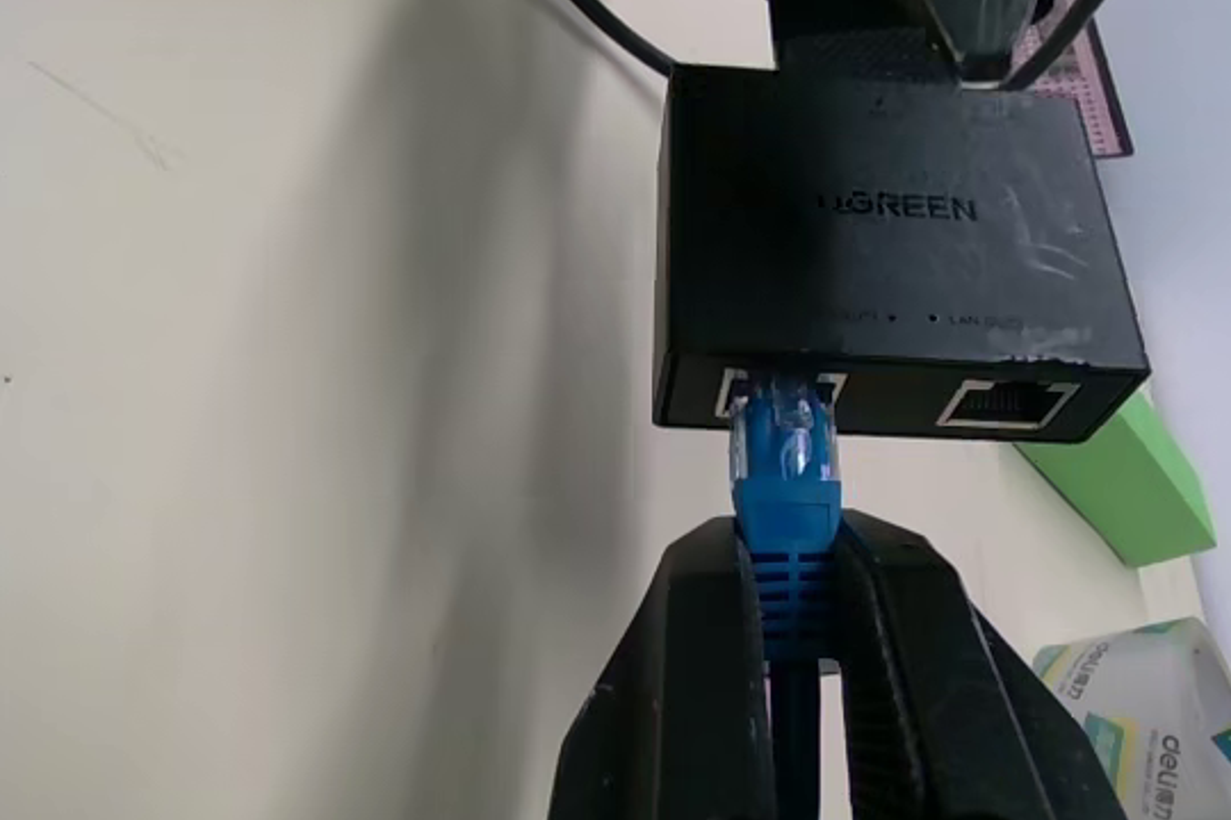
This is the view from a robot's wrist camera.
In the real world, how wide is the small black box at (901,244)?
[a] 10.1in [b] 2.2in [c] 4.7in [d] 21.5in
[b]
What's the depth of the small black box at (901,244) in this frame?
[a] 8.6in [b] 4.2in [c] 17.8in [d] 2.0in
[b]
